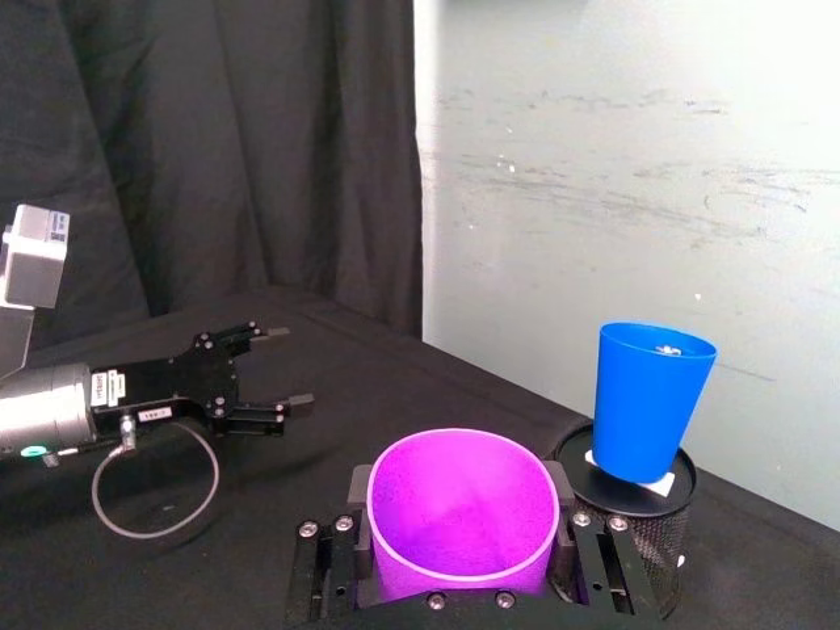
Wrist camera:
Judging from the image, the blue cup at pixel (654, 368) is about 9.6 cm long.
